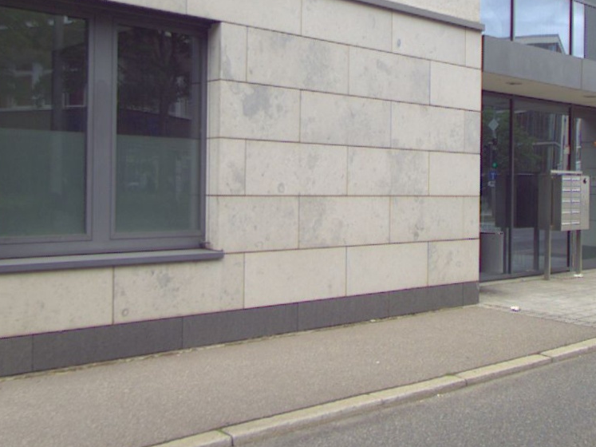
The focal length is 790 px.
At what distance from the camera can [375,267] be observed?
845cm

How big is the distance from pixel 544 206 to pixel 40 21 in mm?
8014

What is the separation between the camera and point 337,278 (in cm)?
807

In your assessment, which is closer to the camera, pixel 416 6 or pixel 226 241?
pixel 226 241

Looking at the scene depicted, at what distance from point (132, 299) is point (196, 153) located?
150 centimetres

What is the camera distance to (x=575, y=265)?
1354 centimetres

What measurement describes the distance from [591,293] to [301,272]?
189 inches

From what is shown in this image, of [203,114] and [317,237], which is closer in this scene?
[203,114]

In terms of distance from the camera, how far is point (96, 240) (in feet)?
21.1

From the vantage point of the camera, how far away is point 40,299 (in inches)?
232

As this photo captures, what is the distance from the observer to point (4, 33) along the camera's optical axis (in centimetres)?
881

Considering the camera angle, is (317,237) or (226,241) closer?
(226,241)

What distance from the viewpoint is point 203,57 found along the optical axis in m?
7.08

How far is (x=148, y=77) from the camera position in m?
6.65

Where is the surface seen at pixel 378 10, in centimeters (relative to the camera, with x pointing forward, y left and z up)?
(832, -85, 217)

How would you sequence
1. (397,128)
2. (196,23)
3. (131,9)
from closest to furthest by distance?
(131,9)
(196,23)
(397,128)

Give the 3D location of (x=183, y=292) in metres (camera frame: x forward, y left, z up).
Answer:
(6.80, 0.99, -0.56)

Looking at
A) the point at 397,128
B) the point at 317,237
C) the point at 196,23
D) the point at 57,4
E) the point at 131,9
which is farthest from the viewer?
the point at 397,128

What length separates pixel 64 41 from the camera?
952 inches

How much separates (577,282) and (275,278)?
19.5 ft

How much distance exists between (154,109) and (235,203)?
108 cm

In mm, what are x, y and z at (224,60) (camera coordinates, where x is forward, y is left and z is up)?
(6983, 661, 1405)

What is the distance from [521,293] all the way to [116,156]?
6.06 meters
